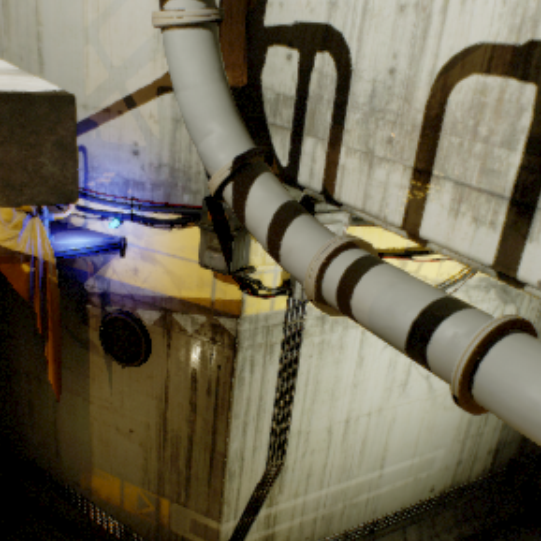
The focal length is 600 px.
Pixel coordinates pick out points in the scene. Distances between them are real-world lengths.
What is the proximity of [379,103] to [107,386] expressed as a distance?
5793 millimetres

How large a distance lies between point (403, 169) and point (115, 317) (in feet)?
15.8

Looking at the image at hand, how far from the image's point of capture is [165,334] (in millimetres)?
7808

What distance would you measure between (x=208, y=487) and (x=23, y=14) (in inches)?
262

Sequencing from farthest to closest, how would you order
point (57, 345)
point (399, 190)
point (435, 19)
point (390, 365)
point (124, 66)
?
point (390, 365), point (57, 345), point (124, 66), point (399, 190), point (435, 19)

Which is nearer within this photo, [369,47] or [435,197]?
[435,197]

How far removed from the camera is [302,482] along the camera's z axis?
9.06m

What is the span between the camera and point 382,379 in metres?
9.16

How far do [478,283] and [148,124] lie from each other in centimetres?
561

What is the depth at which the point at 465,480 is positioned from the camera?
458 inches

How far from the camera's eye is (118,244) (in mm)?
7622

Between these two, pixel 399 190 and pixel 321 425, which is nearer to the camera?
pixel 399 190

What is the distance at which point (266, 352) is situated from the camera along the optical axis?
25.3 feet

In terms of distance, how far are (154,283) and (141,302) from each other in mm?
376

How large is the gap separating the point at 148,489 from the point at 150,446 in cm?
81

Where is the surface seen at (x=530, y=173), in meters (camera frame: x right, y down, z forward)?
(1.54, -0.58, 3.74)

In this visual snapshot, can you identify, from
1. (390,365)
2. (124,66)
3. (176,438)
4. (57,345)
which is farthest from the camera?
(390,365)

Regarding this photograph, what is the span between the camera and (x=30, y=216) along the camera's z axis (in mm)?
6996

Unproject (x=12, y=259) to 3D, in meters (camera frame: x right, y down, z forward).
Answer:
(-3.07, -0.12, 6.86)

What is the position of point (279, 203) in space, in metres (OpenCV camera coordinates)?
(0.06, -0.57, 5.16)

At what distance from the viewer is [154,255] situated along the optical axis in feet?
24.6

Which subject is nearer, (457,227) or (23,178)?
(23,178)

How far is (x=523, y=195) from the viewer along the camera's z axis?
12.4 feet
